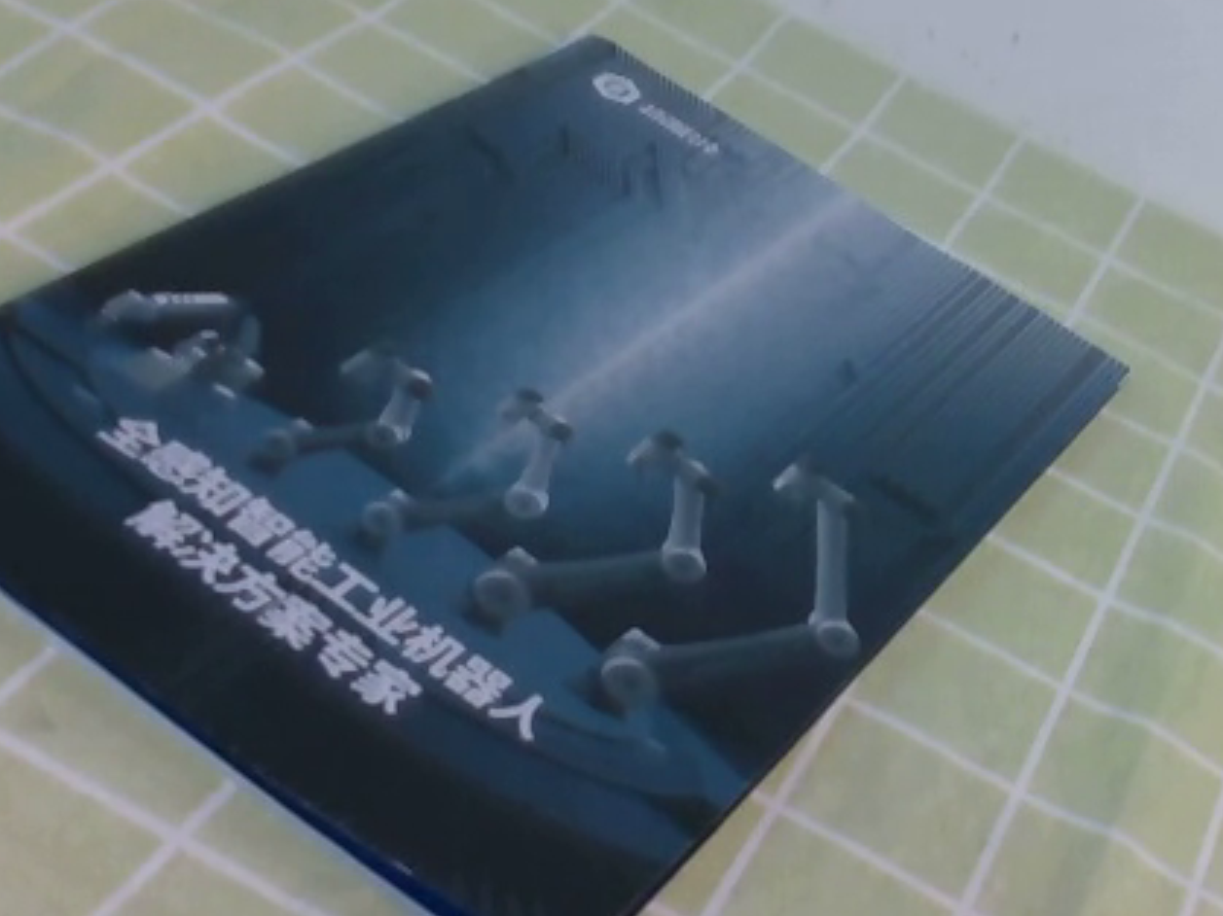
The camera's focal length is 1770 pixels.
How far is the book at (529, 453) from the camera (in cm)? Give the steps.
Actual span ~ 20.9 cm
Endpoints: (214, 209), (838, 691)
Span in the image = sqrt((838 - 214)**2 + (691 - 209)**2) = 788 px
Distance = focal length * actual span / span in the image = 1770 * 20.9 / 788 = 46.9 cm
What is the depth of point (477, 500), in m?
0.428
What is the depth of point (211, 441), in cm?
41.2
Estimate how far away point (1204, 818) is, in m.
0.440
